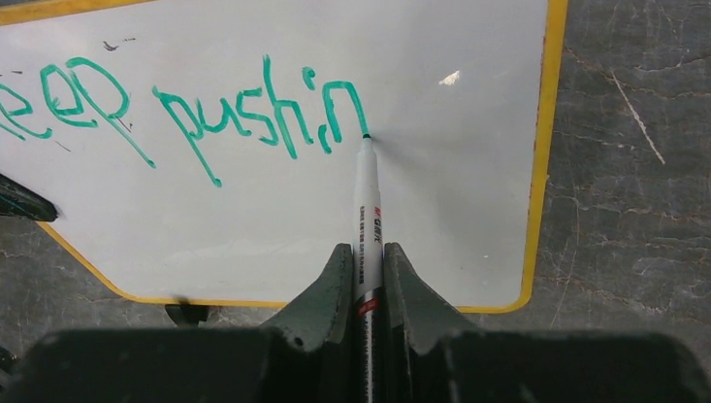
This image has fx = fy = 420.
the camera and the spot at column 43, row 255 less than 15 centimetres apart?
no
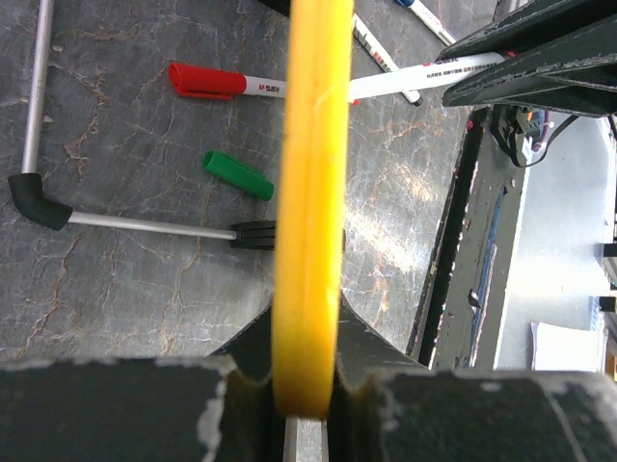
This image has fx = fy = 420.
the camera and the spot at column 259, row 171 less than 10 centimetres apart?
no
